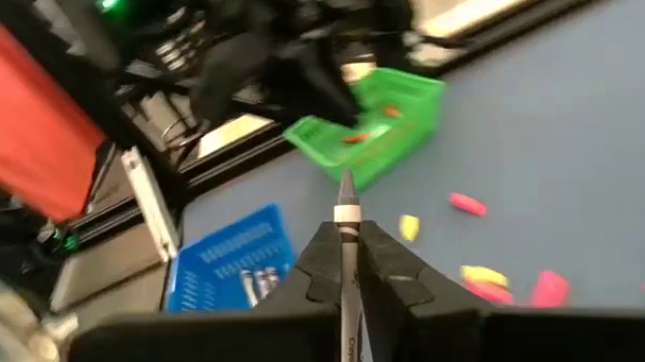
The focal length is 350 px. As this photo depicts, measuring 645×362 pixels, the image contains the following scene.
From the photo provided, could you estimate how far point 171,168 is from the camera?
1.623 feet

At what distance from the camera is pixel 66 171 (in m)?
2.636

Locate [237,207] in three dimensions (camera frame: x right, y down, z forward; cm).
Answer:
(-11.3, 3.5, 45.7)

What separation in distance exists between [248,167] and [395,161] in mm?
228

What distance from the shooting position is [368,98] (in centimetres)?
45.6

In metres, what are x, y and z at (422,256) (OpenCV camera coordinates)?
(0.084, 0.064, 0.294)

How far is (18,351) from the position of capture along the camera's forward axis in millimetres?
1529

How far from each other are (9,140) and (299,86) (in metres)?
2.890

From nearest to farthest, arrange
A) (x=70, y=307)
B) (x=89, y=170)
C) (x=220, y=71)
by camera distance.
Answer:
1. (x=220, y=71)
2. (x=70, y=307)
3. (x=89, y=170)

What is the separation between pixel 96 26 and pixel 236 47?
9.1cm

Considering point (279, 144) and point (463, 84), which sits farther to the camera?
point (279, 144)

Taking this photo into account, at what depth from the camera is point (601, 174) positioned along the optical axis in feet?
0.931

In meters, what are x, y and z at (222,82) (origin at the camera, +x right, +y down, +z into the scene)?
(-0.060, -0.059, 0.207)

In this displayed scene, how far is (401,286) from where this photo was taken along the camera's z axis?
0.066 metres

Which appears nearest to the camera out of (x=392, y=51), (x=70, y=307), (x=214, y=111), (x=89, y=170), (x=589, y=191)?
(x=214, y=111)

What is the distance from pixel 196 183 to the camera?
0.518 meters

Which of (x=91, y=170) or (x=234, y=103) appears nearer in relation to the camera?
(x=234, y=103)

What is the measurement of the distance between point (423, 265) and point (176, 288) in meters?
0.295

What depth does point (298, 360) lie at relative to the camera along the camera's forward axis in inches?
1.43

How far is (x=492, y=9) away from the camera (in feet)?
1.734

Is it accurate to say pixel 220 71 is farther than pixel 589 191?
No

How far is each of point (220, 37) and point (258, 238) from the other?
0.185m

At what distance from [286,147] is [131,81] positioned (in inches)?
8.46
